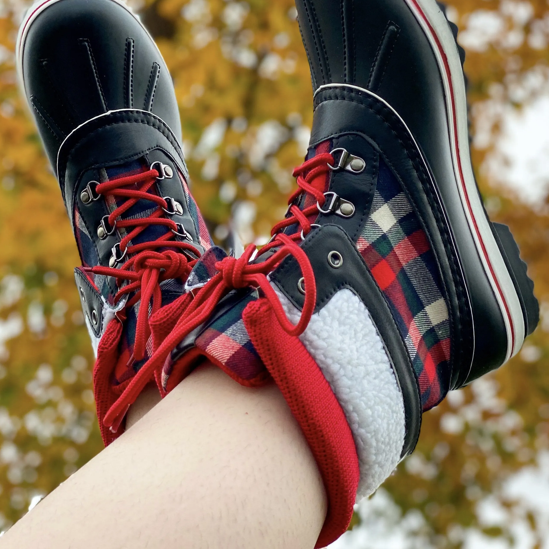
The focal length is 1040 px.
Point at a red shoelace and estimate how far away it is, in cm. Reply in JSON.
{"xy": [229, 281], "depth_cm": 53.2}
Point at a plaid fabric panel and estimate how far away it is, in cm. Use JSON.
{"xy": [410, 284], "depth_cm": 58.1}
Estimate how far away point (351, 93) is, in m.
0.631
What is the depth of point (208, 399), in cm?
50.0
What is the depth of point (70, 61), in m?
0.697
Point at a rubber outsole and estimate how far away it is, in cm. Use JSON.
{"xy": [454, 120], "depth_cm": 63.3}
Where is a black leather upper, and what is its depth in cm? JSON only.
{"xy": [416, 91], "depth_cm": 62.5}
